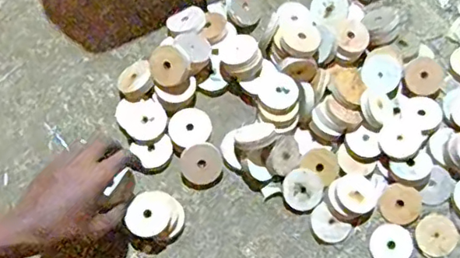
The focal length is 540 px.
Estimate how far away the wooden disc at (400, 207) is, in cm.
67.4
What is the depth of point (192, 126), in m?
0.67
